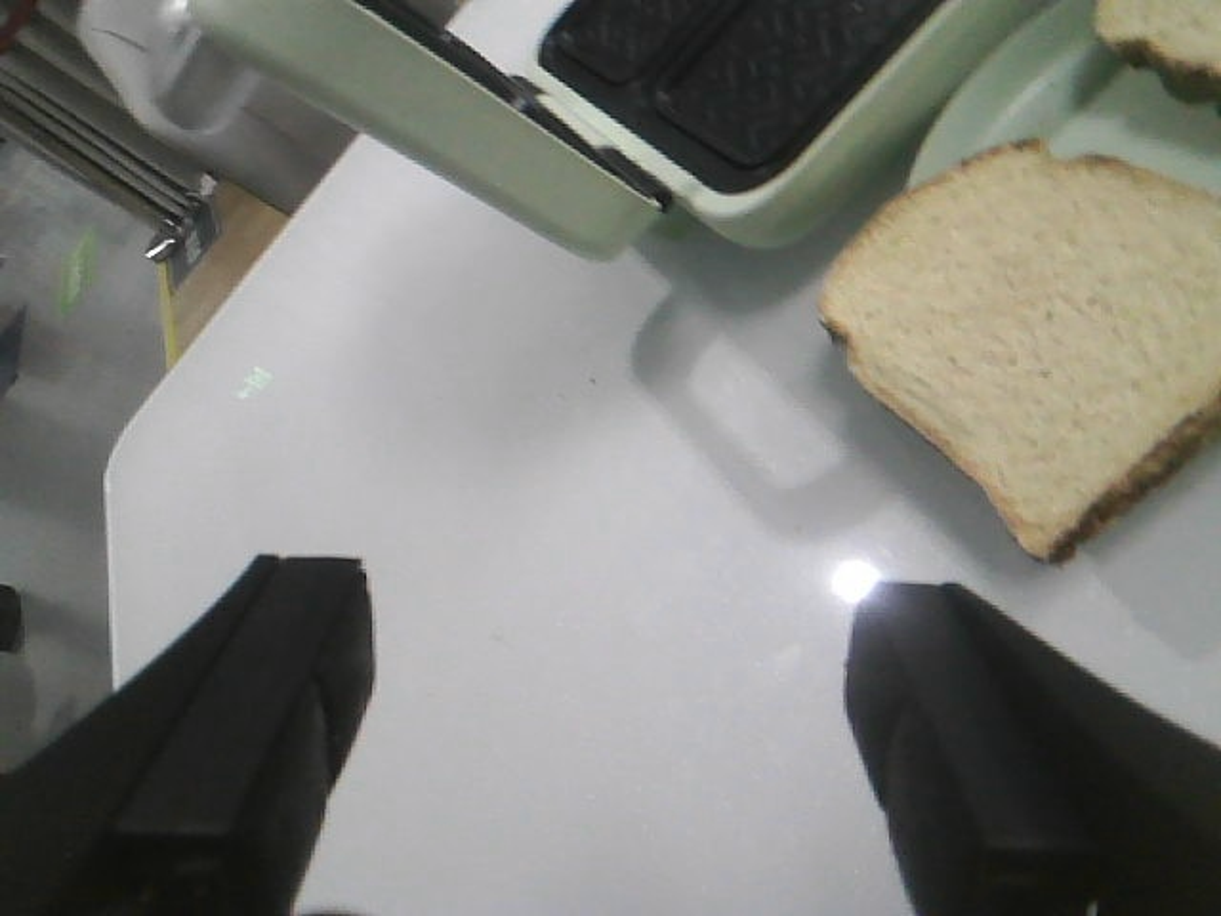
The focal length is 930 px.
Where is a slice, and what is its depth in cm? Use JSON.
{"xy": [1027, 304], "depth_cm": 29.4}
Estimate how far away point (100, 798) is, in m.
0.070
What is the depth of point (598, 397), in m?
0.441
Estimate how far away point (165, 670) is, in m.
0.086
